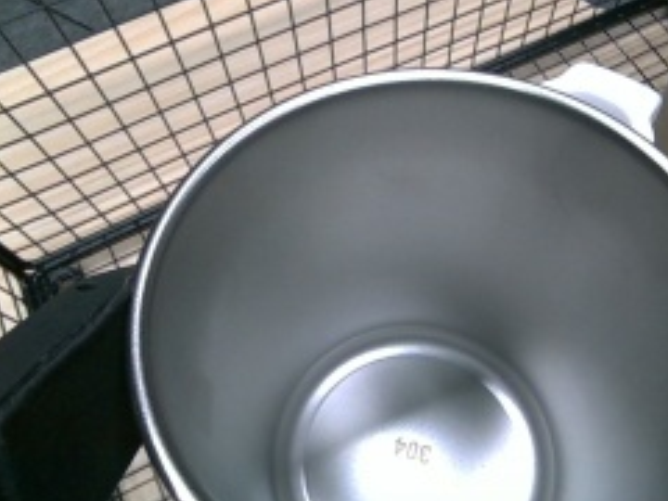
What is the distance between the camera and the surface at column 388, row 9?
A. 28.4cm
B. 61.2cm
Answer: A.
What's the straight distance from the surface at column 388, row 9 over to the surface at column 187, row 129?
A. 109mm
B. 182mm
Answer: A.
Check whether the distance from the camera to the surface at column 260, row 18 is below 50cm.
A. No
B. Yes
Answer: B.
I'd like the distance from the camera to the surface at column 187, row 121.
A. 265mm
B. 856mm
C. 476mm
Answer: A.
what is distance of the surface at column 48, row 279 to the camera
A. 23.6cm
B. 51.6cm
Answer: A.
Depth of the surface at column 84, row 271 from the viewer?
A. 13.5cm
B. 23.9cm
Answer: B.
